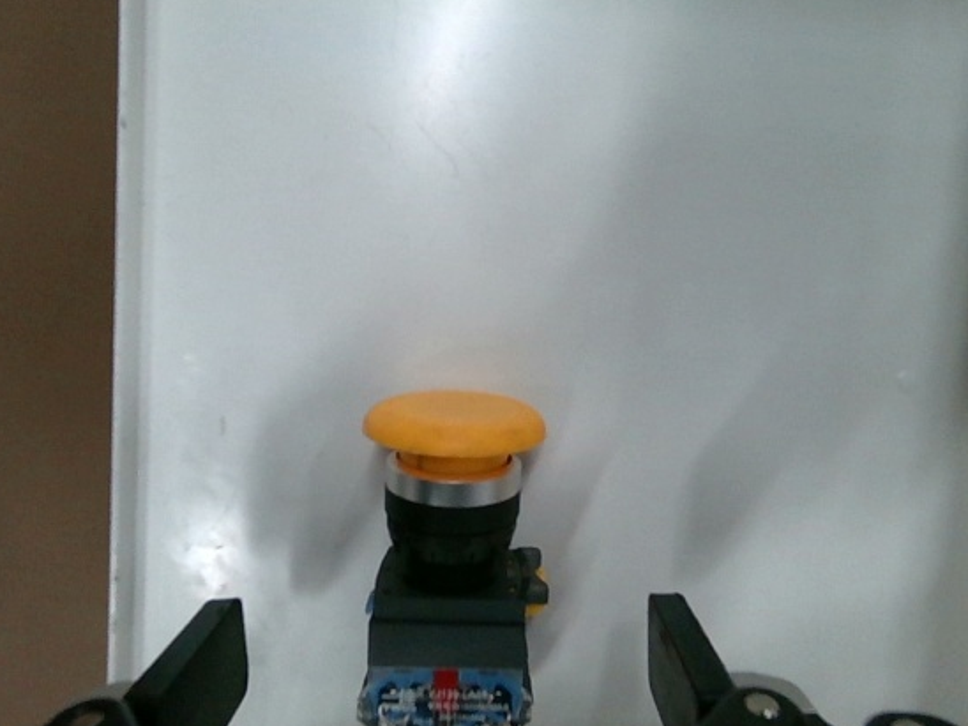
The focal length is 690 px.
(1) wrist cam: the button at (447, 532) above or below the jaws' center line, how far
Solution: 2.7 cm up
